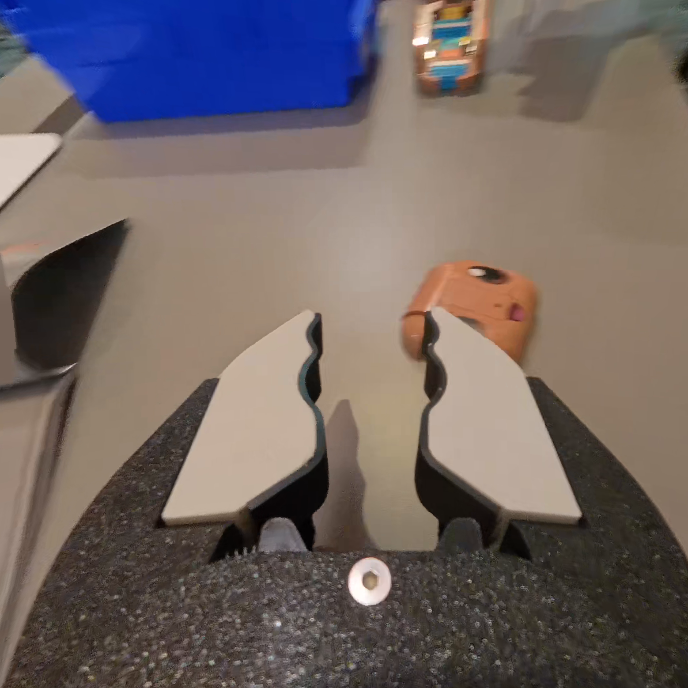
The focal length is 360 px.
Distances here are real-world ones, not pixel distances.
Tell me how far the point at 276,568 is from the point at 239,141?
358mm

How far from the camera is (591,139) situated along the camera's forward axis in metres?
0.248

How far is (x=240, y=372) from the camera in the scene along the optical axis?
0.320ft

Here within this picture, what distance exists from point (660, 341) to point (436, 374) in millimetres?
153

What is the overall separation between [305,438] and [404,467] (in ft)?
0.326

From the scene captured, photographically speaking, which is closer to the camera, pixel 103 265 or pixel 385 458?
pixel 385 458

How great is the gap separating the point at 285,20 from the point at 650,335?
1.080 ft

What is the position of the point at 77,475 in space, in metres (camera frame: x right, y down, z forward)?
(-0.132, 0.066, 0.192)

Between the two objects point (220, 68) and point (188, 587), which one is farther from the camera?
point (220, 68)

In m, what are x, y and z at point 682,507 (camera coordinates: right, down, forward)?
(0.137, 0.066, 0.133)

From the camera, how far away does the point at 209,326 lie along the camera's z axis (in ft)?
0.740

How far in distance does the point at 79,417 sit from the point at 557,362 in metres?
0.257

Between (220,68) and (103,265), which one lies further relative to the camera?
(220,68)

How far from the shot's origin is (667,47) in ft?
5.337

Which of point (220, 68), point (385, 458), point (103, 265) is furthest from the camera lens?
point (220, 68)

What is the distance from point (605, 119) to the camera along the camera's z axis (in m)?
0.257

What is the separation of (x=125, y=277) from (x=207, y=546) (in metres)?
0.252

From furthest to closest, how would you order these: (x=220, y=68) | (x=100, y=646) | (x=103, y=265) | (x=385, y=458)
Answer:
(x=220, y=68), (x=103, y=265), (x=385, y=458), (x=100, y=646)

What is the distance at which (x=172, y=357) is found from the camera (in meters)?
0.219

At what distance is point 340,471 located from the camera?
0.167m

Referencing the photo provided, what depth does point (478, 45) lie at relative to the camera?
281mm

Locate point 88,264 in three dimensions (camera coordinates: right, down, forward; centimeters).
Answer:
(-18.4, -5.8, 27.5)

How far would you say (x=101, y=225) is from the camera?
296 millimetres
